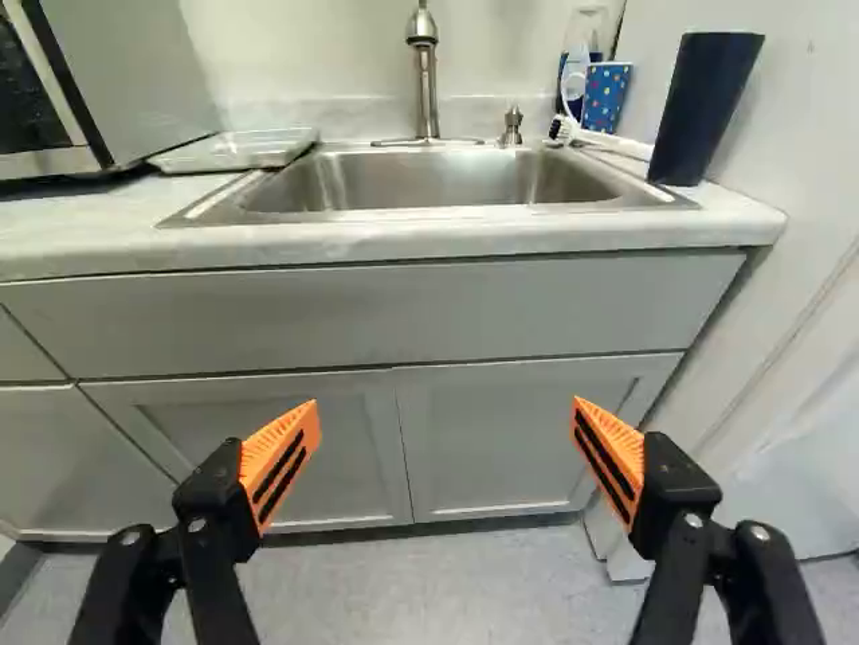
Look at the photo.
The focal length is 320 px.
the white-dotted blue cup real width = 0.08 m
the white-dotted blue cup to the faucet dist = 0.36 m
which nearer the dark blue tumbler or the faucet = the dark blue tumbler
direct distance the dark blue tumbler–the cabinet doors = 0.61 m
